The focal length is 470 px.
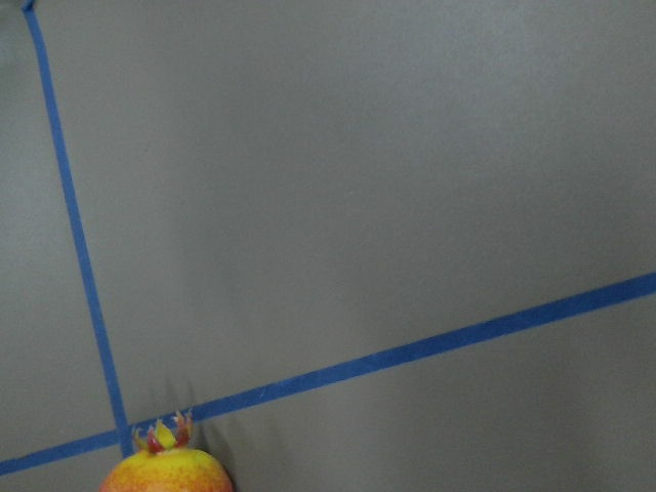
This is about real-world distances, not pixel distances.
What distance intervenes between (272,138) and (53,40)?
22.1 centimetres

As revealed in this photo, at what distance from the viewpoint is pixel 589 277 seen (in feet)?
0.795

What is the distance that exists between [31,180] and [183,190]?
5.68 inches

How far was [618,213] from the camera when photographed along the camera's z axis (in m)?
0.241

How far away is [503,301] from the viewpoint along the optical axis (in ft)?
0.835

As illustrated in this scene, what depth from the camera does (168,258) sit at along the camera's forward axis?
326mm

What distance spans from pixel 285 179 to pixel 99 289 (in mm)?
162

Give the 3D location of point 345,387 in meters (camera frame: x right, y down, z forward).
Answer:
(0.010, 0.084, 0.278)

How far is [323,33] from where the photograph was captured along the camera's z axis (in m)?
0.305

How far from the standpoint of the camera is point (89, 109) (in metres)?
0.362

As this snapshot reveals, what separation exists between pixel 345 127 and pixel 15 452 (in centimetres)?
34.2

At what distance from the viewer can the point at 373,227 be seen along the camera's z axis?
28.2 centimetres

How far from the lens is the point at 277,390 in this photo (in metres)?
0.291

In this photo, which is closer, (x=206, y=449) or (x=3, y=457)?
(x=206, y=449)

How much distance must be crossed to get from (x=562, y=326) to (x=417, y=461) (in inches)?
4.21

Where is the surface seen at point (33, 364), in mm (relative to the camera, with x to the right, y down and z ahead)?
(-223, 91, 356)

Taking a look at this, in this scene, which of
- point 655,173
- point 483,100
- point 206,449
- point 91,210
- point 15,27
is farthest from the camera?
point 15,27

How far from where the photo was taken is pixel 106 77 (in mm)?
360

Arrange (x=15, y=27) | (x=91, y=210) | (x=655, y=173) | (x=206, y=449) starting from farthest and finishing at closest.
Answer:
(x=15, y=27) > (x=91, y=210) > (x=206, y=449) > (x=655, y=173)

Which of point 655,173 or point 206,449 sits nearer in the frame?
point 655,173

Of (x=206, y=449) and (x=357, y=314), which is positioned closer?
(x=357, y=314)

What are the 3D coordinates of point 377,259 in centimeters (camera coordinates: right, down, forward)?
(2.9, 0.9, 27.9)

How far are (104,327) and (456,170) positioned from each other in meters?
0.264
